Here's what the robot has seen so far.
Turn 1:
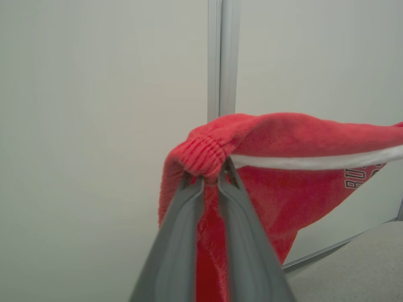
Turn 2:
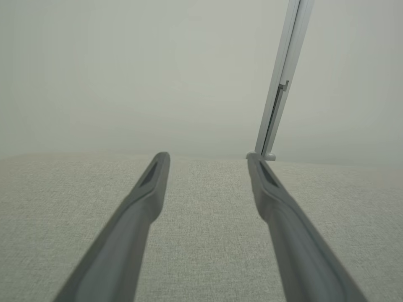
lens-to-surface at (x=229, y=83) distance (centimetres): 63.8
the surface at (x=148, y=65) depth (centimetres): 61.7
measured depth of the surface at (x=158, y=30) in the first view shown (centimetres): 36.1
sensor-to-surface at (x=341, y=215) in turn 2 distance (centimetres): 29.2
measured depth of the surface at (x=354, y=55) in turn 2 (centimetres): 58.9
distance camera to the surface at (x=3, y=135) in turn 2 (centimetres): 73.5
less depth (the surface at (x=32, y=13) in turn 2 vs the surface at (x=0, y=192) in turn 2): surface at (x=0, y=192) in turn 2
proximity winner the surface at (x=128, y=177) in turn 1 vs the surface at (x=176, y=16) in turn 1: surface at (x=176, y=16) in turn 1
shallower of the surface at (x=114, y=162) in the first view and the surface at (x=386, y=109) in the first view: surface at (x=114, y=162) in the first view
